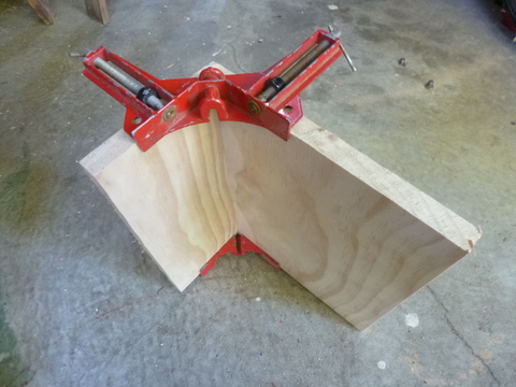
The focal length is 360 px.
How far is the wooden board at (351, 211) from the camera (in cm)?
39.0
